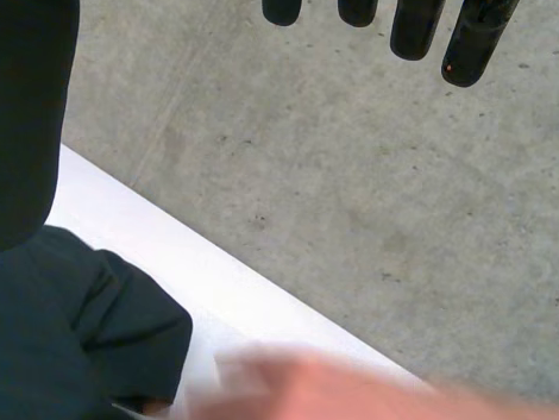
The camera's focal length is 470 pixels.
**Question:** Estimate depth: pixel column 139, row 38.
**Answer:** About 70.1 cm.

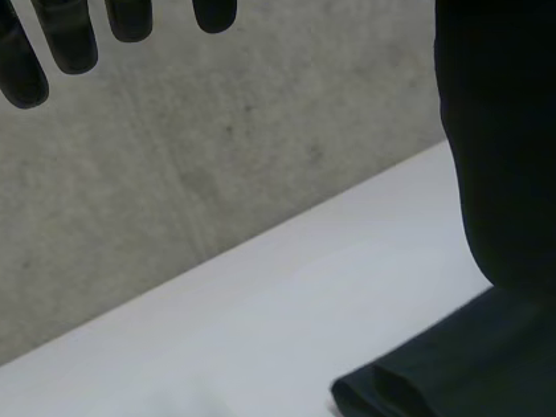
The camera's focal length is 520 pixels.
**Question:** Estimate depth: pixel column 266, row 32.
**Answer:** About 72.2 cm.

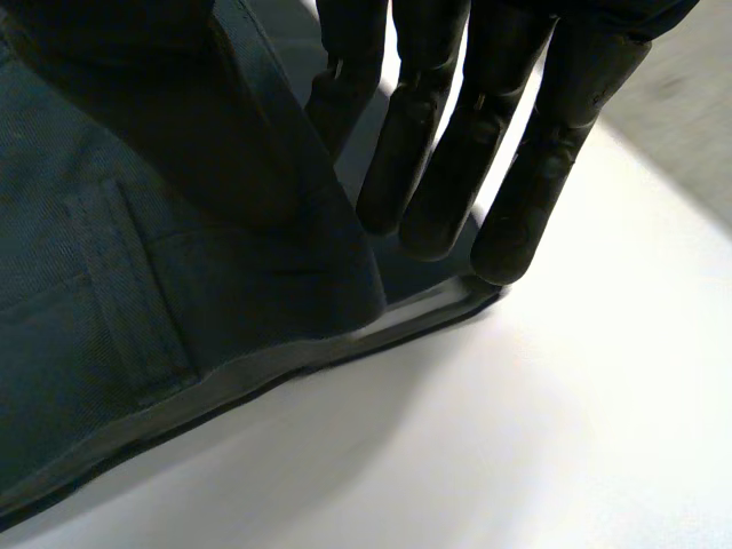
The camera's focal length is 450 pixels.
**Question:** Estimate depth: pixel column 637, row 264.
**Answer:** About 44.3 cm.

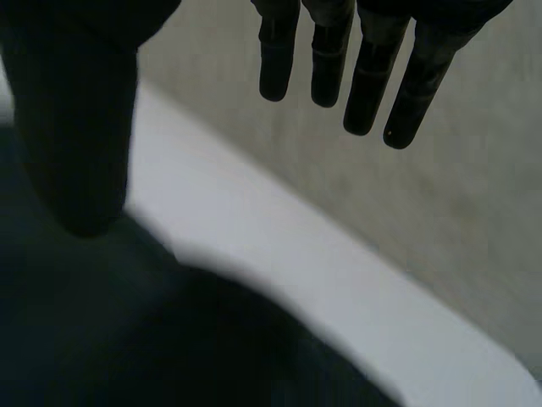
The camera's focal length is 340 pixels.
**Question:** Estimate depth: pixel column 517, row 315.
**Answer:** About 56.8 cm.

